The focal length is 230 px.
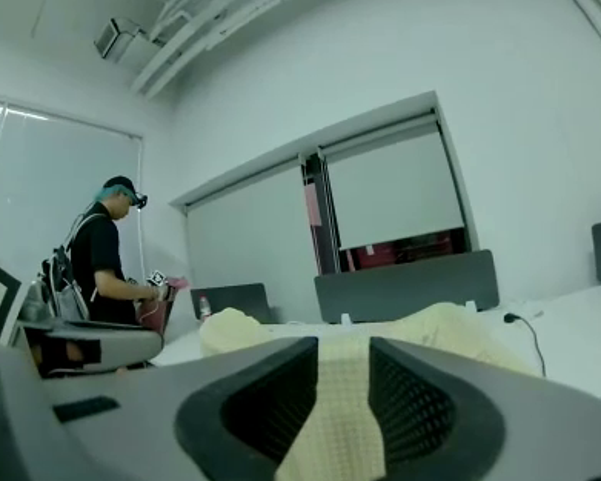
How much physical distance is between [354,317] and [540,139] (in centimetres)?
114.9

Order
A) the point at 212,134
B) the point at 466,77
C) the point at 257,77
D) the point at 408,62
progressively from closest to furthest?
1. the point at 466,77
2. the point at 408,62
3. the point at 257,77
4. the point at 212,134

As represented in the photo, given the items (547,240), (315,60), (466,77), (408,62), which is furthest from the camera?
(315,60)

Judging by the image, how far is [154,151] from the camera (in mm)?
1898

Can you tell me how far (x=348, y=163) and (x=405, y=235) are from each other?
1.724 feet

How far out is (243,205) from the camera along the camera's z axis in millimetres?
1653

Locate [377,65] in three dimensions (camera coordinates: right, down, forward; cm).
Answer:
(36.7, -91.5, 97.4)

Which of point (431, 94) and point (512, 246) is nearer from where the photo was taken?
point (512, 246)

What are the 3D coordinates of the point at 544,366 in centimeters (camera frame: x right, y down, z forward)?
(50.0, 28.8, 29.7)

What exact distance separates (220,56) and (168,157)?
101.4cm

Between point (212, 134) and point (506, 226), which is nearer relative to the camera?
point (506, 226)

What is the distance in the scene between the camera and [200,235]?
6.357 feet

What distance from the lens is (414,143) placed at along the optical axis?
1064 mm

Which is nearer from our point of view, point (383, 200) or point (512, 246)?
point (512, 246)

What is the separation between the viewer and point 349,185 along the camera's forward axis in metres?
1.271

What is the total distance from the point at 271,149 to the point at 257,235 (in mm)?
572

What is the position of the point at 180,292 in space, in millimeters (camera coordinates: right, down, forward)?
(-1025, 445, 1923)

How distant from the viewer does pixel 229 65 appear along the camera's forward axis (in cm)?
161.2

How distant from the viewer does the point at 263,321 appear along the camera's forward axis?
1334 millimetres

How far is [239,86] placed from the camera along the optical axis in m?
1.528

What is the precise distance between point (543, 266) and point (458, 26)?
1234 mm

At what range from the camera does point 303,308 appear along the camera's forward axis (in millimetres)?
1406

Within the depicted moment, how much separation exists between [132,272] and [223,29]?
1896 mm
